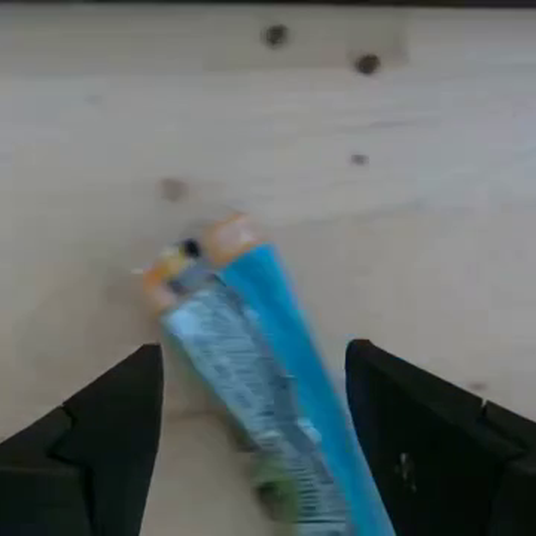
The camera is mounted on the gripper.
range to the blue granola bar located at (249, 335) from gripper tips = 15 millimeters
